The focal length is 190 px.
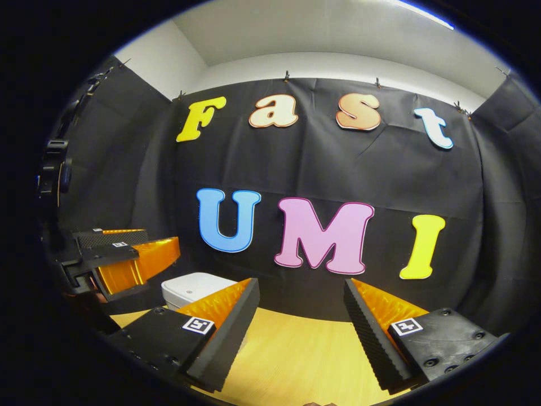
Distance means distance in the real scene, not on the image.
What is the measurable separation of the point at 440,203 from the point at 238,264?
36.46 inches

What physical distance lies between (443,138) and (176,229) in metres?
1.460

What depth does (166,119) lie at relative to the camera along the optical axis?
93.7cm

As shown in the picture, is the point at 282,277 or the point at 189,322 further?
the point at 282,277

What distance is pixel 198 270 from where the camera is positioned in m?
0.778

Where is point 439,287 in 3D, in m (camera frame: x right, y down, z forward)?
(0.719, 0.427, 0.429)

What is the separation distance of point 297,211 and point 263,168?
25.2cm

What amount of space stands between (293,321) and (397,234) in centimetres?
61.2

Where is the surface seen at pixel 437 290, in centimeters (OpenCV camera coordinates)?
(70.9, 43.8, 43.1)

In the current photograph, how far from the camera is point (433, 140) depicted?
540 mm

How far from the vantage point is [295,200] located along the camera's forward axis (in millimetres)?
676

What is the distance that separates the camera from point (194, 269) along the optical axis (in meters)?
0.774

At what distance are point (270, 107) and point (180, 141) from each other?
534 mm

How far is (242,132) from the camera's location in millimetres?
797

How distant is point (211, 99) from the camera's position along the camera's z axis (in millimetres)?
887

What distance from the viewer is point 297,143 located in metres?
0.726

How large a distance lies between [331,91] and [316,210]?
0.745m

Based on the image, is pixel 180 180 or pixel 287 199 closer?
pixel 287 199

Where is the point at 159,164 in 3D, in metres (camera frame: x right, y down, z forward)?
(-0.642, -0.244, 0.863)

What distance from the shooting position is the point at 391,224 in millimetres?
551

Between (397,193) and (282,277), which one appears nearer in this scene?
(397,193)

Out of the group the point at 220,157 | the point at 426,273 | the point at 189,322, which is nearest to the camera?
the point at 189,322

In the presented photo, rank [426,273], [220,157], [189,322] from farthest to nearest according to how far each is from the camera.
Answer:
[220,157]
[426,273]
[189,322]
